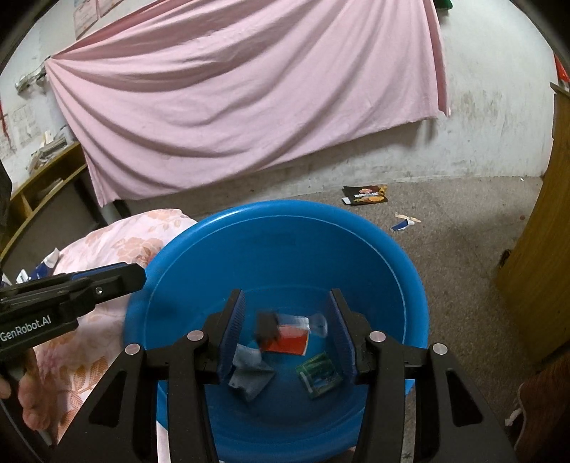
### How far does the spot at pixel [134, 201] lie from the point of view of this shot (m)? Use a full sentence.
The z-distance from the camera to the spot at pixel [134, 201] is 1.088 m.

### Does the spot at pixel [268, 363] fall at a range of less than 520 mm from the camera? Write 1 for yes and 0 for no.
1

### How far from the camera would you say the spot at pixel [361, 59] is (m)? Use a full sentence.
Looking through the camera, the spot at pixel [361, 59] is about 0.601 m away.

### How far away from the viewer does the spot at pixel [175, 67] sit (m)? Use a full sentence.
The spot at pixel [175, 67] is at a depth of 0.605 m.

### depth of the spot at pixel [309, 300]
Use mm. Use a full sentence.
Along the camera's viewing axis, the spot at pixel [309, 300] is 331 mm out.

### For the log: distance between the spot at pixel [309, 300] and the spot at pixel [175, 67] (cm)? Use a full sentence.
The spot at pixel [309, 300] and the spot at pixel [175, 67] are 95.8 cm apart.

